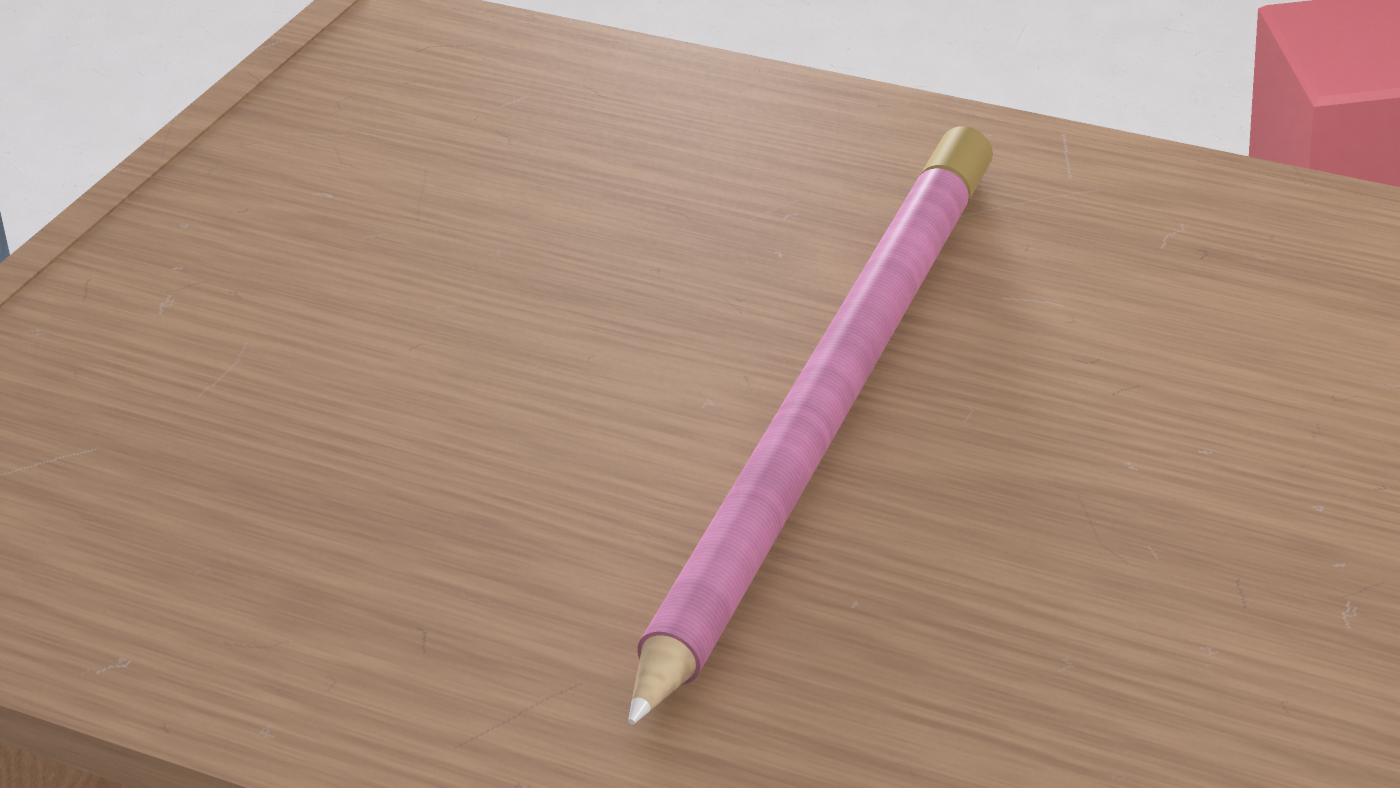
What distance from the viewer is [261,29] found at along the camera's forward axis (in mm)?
3407

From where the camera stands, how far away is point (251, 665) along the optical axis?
358mm

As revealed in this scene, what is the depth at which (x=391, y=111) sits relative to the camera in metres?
0.461

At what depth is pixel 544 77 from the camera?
0.467 metres

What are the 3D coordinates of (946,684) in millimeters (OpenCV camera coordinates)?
(29, 34, 349)

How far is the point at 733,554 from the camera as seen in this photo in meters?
0.359

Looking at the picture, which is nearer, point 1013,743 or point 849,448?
point 1013,743

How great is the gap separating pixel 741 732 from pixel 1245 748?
0.057 m

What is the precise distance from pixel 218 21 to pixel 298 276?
306.9 centimetres

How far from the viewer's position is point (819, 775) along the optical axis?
33.8 cm

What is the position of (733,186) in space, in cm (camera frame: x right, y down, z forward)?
(0.5, -3.0, 43.9)

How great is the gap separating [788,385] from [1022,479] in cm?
3.6

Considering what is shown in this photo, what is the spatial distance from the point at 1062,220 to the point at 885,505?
6.9cm

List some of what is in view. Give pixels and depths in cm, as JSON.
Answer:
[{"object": "pen", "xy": [805, 424], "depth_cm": 37.9}]

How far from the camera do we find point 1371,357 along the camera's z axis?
15.61 inches

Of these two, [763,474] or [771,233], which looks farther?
[771,233]

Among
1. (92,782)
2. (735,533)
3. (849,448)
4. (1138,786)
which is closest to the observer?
(1138,786)

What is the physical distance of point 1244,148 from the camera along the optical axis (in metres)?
3.093
